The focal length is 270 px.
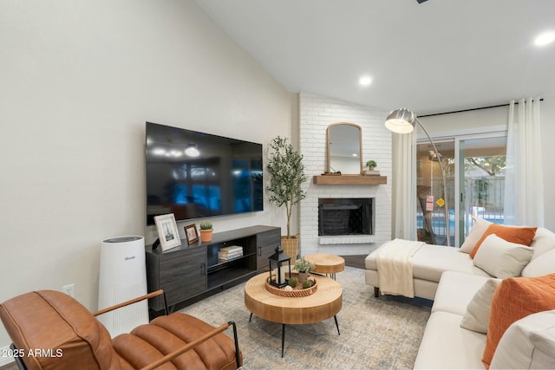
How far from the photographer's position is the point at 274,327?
7.22 ft

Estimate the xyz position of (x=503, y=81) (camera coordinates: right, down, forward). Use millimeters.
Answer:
(2911, -1341, 3430)

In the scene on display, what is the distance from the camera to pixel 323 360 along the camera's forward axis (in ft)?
5.81

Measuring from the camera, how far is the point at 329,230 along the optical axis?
4691mm

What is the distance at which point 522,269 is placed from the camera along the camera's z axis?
2.05 m

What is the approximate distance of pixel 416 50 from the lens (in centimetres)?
304

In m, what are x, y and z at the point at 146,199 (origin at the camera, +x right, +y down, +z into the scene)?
(-1.20, 0.14, 2.46)

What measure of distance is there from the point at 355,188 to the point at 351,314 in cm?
258

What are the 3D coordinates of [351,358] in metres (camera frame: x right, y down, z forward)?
(0.50, 1.17, 1.79)

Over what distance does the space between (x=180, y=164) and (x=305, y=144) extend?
2.35 m

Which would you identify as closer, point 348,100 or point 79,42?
point 79,42

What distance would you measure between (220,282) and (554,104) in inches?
201

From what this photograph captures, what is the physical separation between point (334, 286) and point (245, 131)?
2417 mm

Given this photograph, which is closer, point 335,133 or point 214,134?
point 214,134

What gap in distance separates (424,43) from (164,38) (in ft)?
9.13

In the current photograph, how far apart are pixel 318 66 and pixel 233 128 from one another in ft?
4.83

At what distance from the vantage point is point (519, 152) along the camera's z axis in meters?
3.91

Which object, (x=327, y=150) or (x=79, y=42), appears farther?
(x=327, y=150)

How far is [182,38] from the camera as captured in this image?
295 centimetres

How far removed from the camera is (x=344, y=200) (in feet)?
15.4

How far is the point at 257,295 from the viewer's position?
1.98 m

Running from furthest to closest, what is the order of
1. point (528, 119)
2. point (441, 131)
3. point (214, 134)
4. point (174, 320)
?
point (441, 131) > point (528, 119) > point (214, 134) > point (174, 320)

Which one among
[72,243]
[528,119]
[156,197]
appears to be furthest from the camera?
[528,119]
